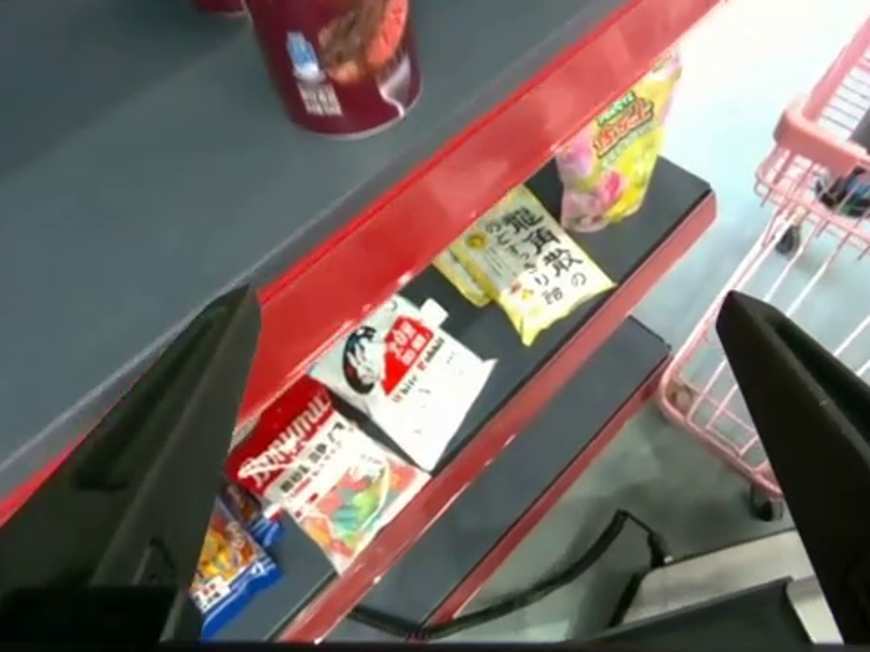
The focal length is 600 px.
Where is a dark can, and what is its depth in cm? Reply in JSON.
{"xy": [334, 42], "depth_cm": 21.2}
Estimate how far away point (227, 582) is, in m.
0.55
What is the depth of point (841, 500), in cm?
8.5
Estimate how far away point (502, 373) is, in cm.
65.8
